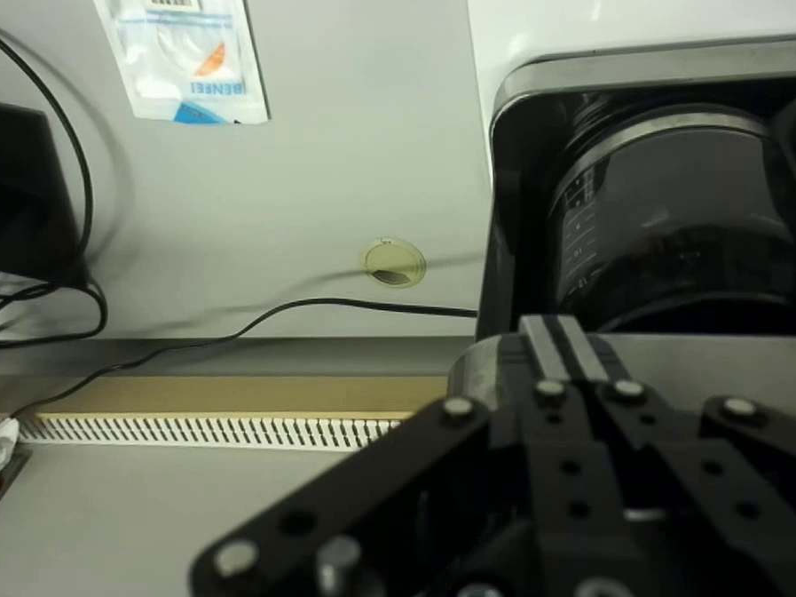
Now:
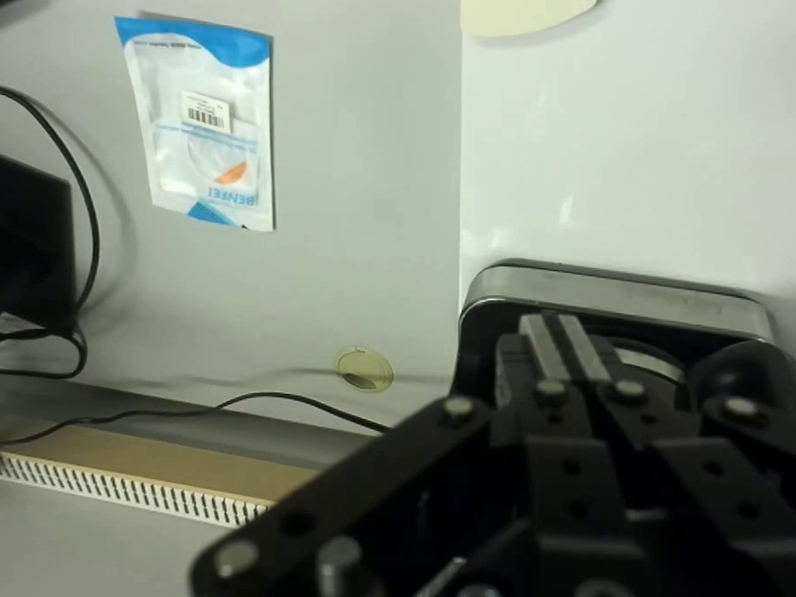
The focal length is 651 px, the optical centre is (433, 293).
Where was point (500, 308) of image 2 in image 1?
[533, 104]
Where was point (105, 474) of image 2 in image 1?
[147, 417]
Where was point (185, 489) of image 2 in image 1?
[230, 416]
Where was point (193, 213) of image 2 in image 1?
[180, 118]
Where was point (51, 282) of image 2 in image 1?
[47, 231]
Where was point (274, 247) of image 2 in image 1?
[273, 139]
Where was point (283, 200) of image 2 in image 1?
[272, 80]
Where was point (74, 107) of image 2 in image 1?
[27, 19]
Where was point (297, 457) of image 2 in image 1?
[337, 370]
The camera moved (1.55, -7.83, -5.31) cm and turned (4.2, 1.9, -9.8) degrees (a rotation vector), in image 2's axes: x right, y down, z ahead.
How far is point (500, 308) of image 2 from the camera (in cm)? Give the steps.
In image 1: (533, 104)
Lens distortion: small
Corrected for the turn = (533, 104) rotated by (-4.2, -1.9, 9.8) degrees = (536, 173)
Parallax in y = 173 - 308 = -135 px
Pixels from centre = 173 - 293 = -120 px
Depth = (focal length * move down - pixels from centre * move ahead) / parallax = (651 * (-7.83) - (-120) * (-5.31)) / (-135) = (-5097.33 - 637.2) / (-135) = -5734.53 / (-135) = 42.5 cm
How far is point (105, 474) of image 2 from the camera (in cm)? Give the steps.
In image 1: (147, 417)
Lens distortion: small
Corrected for the turn = (147, 417) rotated by (-4.2, -1.9, 9.8) degrees = (95, 415)
Parallax in y = 415 - 474 = -59 px
Pixels from centre = 415 - 293 = 122 px
Depth = (focal length * move down - pixels from centre * move ahead) / parallax = (651 * (-7.83) - 122 * (-5.31)) / (-59) = (-5097.33 - (-647.82)) / (-59) = -4449.51 / (-59) = 75.4 cm
